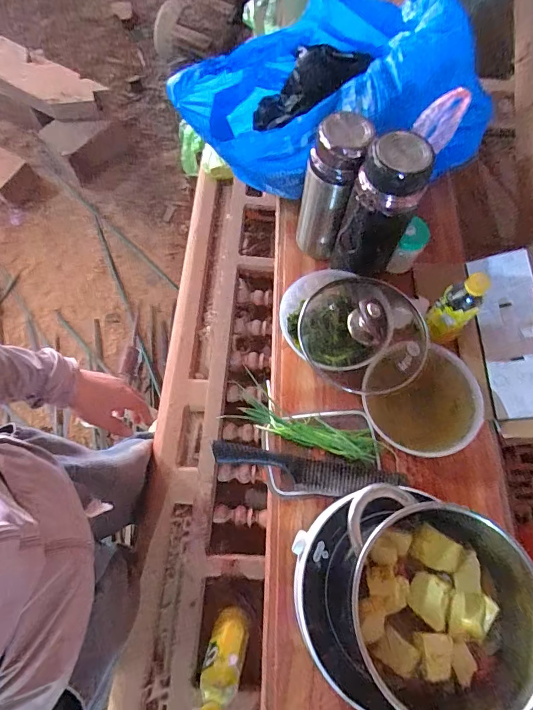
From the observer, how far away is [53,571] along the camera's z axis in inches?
15.13

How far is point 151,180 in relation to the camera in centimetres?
179.4

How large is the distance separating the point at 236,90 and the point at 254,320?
1.524 ft

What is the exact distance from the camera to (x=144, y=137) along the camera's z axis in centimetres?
183.6

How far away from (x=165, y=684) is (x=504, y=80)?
6.244ft

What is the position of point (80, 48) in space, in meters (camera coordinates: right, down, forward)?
(-0.973, -1.604, 2.186)

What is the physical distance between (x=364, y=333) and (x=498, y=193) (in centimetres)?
109.0

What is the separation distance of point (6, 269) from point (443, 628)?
5.633 ft

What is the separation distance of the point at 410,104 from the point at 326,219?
9.41 inches

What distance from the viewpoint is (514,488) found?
0.907 meters

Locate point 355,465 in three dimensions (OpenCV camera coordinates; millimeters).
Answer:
(138, 172, 646)

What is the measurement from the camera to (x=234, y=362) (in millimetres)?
922

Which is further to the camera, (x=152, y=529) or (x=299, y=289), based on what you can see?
(x=152, y=529)

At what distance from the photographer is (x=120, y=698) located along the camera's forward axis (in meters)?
0.701

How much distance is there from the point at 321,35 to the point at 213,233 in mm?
492

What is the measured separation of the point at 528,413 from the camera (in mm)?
671

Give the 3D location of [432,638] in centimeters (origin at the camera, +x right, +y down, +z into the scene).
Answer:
(19.2, 32.7, 48.2)

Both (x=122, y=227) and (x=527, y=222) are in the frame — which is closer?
(x=527, y=222)

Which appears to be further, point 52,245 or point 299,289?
point 52,245

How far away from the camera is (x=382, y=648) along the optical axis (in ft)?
1.588

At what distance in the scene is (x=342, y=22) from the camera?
79.4cm

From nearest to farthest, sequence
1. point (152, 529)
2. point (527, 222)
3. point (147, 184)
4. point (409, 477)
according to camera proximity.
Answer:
1. point (409, 477)
2. point (152, 529)
3. point (527, 222)
4. point (147, 184)

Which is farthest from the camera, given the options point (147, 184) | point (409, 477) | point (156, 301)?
point (147, 184)
